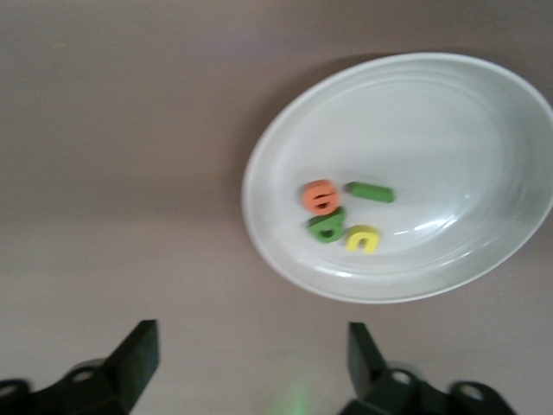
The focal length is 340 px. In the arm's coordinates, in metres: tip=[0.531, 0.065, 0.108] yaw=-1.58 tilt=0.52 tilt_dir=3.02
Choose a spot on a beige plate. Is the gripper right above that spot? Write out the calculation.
Beige plate: pixel (449, 130)
Spot straight below the gripper: (271, 209)
Error right in the image ≈ 0.113 m
Error up in the image ≈ 0.060 m
Image right, in the arm's axes = (cos(yaw), sin(yaw)) = (cos(-1.58), sin(-1.58)) = (-0.009, -1.000)
Image up, in the arm's axes = (-sin(yaw), cos(yaw)) = (1.000, -0.009)
Move = error right · image right + error up · image up = 0.113 · (-0.009, -1.000) + 0.060 · (1.000, -0.009) = (0.059, -0.114) m
Goal = tip + move = (0.531, 0.065) + (0.059, -0.114) = (0.590, -0.049) m
Length of the move = √(0.059² + (-0.114)²) = 0.128 m
Lined up (within 0.02 m)? 0.128 ≥ 0.02, so no
